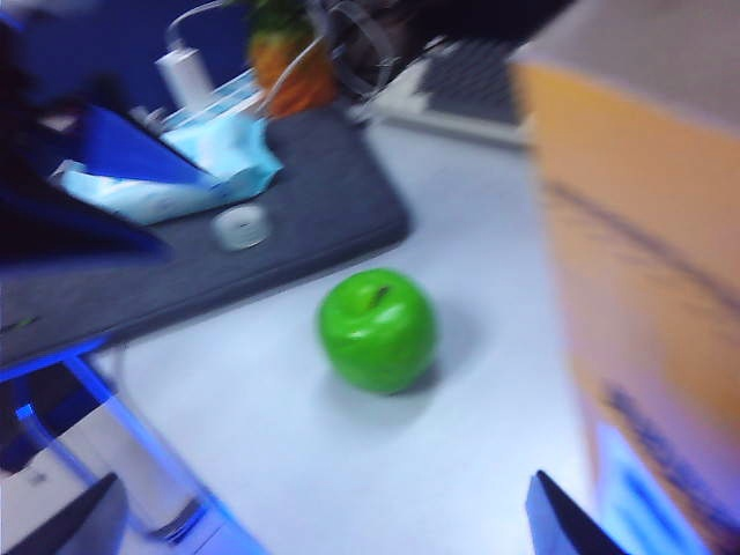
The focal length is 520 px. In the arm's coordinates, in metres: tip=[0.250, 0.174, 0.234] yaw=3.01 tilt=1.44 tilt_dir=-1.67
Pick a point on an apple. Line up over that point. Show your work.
Apple: at (378, 330)
Where the gripper would land: below the picture
Offset right in the picture ~ -0.022 m
Offset up in the picture ~ 0.178 m
Picture right, in the arm's axes = (cos(yaw), sin(yaw)) = (cos(3.01), sin(3.01)) = (-0.991, 0.131)
Picture up, in the arm's axes = (-sin(yaw), cos(yaw)) = (-0.131, -0.991)
Move = offset right * picture right + offset up * picture up = -0.022 * (-0.991, 0.131) + 0.178 * (-0.131, -0.991) = (-0.002, -0.179) m
Goal = tip + move = (0.250, 0.174) + (-0.002, -0.179) = (0.248, -0.005) m
Length of the move = sqrt((-0.002)**2 + (-0.179)**2) = 0.179 m
Lined up before the move (within 0.02 m)? 0.179 >= 0.02, so no
